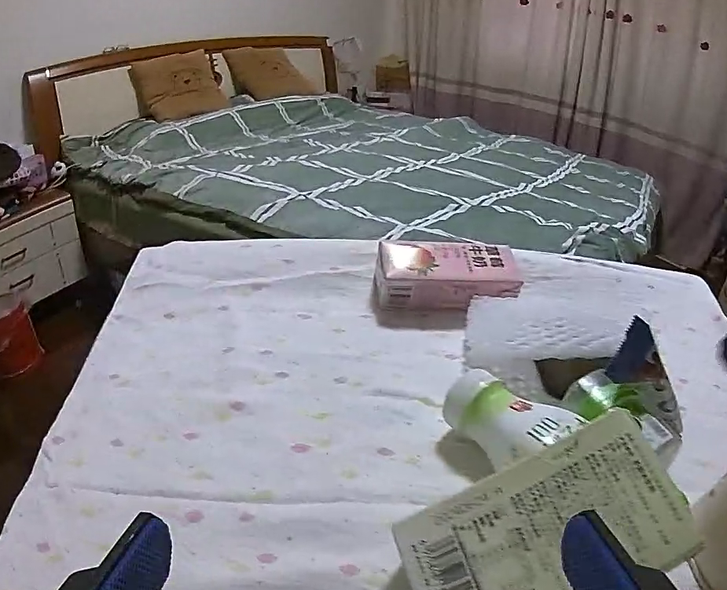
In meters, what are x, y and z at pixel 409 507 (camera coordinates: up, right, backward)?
(-0.111, 0.024, -0.235)

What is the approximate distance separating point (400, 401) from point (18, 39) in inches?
87.67

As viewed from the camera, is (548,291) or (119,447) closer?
(119,447)

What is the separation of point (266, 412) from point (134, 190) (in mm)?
1367

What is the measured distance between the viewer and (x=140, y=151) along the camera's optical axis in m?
1.668

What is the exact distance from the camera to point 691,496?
239 millimetres

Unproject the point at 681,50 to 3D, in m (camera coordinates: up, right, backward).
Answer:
(1.550, 1.824, -2.124)

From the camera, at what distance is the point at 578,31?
247.5 centimetres

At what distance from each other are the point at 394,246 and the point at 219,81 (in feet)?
7.526

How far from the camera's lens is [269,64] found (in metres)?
2.400

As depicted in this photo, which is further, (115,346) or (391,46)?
(391,46)

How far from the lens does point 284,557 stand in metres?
0.205

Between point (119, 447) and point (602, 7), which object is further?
point (602, 7)

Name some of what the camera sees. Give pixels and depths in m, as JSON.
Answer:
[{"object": "pink milk carton", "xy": [447, 274], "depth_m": 0.393}, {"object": "red bucket", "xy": [7, 336], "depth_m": 1.301}, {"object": "white dotted tablecloth", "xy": [239, 419], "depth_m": 0.286}, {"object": "pale green carton", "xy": [545, 562], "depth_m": 0.154}, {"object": "white paper towel", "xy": [545, 340], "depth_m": 0.323}, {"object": "white nightstand", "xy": [11, 262], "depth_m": 1.427}]

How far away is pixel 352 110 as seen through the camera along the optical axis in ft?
8.288

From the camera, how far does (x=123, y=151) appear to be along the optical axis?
1691mm

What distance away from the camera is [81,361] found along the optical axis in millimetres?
1480

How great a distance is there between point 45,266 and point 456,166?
153.8 centimetres
